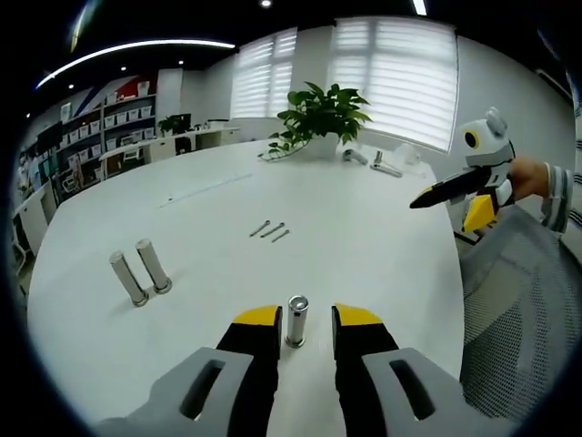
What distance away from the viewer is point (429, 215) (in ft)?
1.434

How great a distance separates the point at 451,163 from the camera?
1.668 m

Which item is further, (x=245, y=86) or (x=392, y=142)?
(x=245, y=86)

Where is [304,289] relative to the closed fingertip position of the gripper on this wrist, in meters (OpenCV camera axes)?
(-0.004, 0.017, 0.095)

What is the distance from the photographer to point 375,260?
26.5 cm

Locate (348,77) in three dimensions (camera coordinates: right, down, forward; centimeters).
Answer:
(58.7, -191.5, 197.4)

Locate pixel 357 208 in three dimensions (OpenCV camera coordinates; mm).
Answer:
(117, -31, 412)

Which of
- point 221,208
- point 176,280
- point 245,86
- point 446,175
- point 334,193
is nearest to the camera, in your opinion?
point 176,280

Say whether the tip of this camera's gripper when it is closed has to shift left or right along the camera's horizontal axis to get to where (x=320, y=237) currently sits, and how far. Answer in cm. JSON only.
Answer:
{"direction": "right", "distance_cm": 2.2}

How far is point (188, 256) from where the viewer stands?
23.1 centimetres

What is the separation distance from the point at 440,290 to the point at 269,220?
0.969 feet

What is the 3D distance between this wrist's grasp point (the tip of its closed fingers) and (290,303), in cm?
1.5

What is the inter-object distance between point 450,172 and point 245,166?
87.28 inches

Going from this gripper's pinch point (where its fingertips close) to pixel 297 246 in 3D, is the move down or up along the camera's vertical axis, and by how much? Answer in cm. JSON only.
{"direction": "up", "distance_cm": 2.5}

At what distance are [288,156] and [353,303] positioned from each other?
2.449 ft

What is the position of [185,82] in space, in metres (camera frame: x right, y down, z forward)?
(-3.123, -3.681, 3.309)

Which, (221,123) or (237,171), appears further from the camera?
(221,123)

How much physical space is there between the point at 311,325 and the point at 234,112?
434.8 centimetres

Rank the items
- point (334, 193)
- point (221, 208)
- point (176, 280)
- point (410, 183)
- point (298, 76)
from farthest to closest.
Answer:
point (298, 76)
point (410, 183)
point (334, 193)
point (221, 208)
point (176, 280)

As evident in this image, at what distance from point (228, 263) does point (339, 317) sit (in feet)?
0.598

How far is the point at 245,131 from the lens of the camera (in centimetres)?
339.1

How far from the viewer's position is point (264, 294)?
0.651 feet

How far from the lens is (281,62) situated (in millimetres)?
2413

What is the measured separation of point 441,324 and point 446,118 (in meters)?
2.405

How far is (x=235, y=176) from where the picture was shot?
53.0 cm

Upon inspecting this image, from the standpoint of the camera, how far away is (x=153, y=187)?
1.427 ft

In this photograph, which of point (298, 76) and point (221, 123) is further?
point (221, 123)
